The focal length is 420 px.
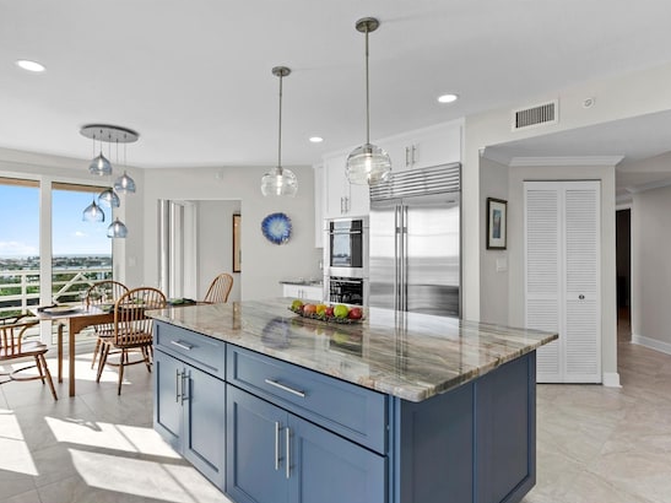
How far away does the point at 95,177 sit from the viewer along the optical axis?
5.59 m

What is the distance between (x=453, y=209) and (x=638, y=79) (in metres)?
1.60

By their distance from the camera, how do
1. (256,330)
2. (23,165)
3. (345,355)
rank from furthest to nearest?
(23,165) > (256,330) > (345,355)

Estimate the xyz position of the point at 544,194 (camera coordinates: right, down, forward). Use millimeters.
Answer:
(2078, -567, 4239)

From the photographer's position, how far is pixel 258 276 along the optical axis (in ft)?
19.8

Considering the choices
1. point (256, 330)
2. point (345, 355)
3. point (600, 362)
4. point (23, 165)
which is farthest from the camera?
point (23, 165)

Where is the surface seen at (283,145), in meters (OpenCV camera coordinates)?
(-0.59, -1.20, 4.79)

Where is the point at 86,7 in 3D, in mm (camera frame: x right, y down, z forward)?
(-1232, -1203, 2081)

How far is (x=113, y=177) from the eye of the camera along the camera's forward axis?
18.7 feet

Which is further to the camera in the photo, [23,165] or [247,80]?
[23,165]

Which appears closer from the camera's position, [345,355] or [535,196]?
[345,355]

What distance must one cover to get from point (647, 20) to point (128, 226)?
583cm

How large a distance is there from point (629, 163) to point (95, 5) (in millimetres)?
5106

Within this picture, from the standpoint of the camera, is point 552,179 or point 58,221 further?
point 58,221

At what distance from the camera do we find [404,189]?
4.35 meters

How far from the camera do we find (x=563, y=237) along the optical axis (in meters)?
4.23

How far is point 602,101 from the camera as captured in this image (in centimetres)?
302

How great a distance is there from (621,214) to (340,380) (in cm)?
1053

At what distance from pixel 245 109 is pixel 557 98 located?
2480mm

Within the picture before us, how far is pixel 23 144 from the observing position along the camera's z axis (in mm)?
4679

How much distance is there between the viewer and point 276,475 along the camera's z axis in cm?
181

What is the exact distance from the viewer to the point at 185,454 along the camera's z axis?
248cm

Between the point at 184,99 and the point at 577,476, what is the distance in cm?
374
